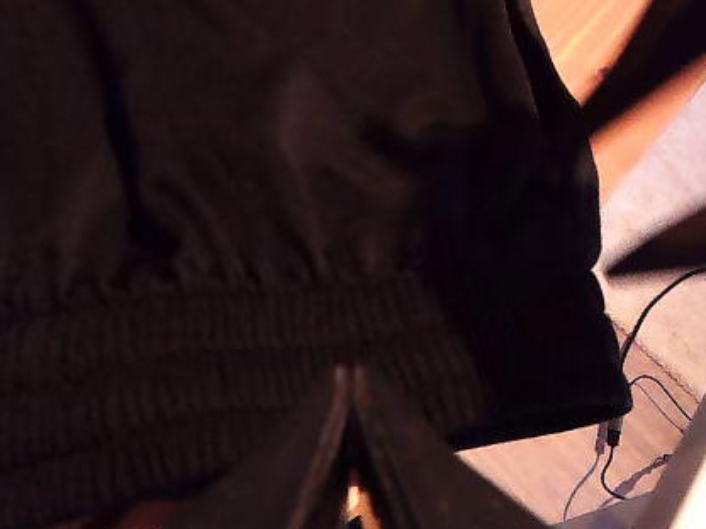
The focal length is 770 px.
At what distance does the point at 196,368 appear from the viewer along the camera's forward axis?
20.4 cm

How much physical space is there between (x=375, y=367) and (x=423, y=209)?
0.194 feet

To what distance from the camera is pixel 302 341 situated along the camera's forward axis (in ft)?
0.725

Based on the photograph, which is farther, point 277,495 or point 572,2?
point 572,2

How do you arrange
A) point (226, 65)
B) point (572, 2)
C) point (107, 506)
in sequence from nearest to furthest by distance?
point (107, 506), point (226, 65), point (572, 2)

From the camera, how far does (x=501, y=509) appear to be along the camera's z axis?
85 millimetres

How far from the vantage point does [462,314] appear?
0.785ft

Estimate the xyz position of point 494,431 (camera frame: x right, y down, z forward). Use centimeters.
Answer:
(4.2, 4.9, 23.0)

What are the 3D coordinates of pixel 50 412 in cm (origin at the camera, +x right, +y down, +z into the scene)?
(-7.3, 3.6, 18.6)

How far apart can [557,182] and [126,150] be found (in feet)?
0.473

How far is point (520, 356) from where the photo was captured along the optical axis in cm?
23.9

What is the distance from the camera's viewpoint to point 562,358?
240 millimetres

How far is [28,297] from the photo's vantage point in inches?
7.64

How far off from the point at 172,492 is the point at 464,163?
0.145 meters

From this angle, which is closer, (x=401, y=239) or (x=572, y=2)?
(x=401, y=239)

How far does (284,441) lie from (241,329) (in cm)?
11.4

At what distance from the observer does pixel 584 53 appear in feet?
1.067

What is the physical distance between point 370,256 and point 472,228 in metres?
0.038

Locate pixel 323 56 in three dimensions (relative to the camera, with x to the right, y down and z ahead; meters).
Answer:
(-0.010, -0.072, 0.263)

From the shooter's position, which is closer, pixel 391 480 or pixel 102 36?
pixel 391 480

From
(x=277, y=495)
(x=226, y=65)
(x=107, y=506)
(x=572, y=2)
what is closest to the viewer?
(x=277, y=495)

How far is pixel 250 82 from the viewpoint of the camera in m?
0.246
